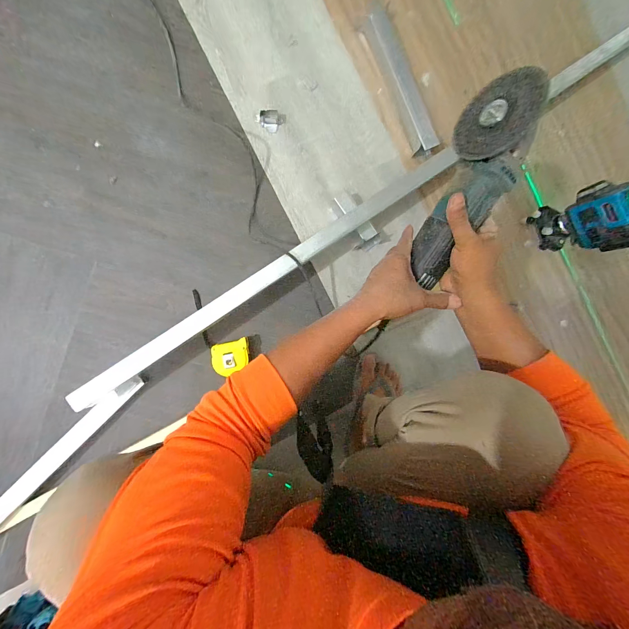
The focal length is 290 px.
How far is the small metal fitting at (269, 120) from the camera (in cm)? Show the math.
Endpoints: (257, 121), (285, 121)
Physical size ≈ 6.5 cm
Size in pixels = 285 - 257 = 28 px
Depth = focal length * physical size / size in pixels = 290 * 6.5 / 28 = 67.3 cm
